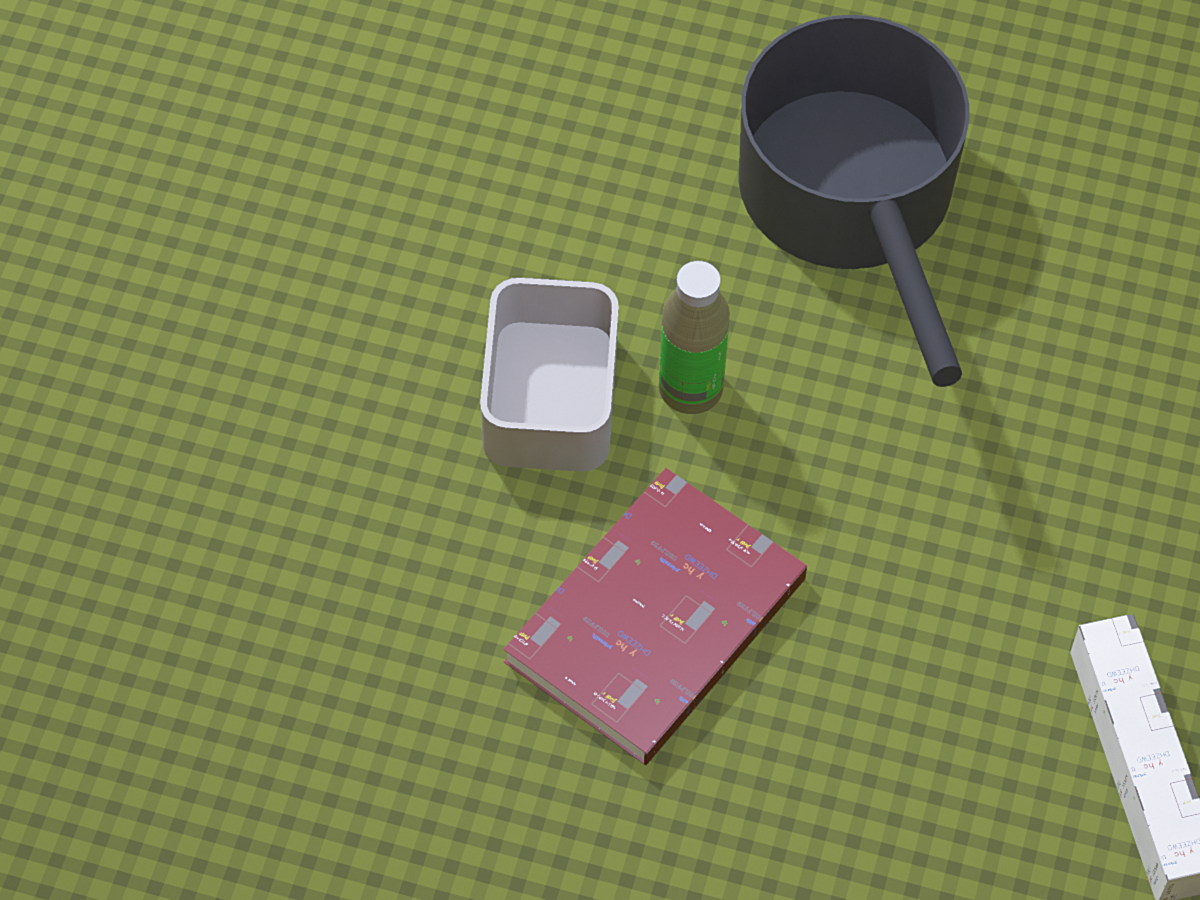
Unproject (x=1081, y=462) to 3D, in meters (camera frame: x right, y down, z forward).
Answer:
(0.352, 0.009, 2.321)

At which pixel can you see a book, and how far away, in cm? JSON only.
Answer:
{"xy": [655, 615], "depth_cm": 223.2}

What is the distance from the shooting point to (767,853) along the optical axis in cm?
216.8

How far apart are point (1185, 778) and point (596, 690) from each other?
0.41 m

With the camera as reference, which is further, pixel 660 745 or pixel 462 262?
pixel 462 262

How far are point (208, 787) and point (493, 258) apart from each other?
18.65 inches

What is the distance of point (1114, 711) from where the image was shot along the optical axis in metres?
2.17

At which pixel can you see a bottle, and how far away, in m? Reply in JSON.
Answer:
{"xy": [694, 341], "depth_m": 2.247}

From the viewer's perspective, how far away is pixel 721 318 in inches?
88.41

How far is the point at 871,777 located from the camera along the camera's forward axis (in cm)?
219.6

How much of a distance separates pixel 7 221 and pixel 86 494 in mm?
248

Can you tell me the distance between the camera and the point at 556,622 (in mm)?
2228

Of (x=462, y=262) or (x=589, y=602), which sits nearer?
(x=589, y=602)

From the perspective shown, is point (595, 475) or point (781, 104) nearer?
point (595, 475)

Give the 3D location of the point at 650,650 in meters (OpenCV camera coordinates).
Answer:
(0.035, 0.140, 2.218)

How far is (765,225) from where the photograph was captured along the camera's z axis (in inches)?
94.55

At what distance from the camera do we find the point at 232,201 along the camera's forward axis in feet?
7.95

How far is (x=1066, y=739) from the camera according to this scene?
221.2cm

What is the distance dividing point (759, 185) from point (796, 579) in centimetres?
31.3
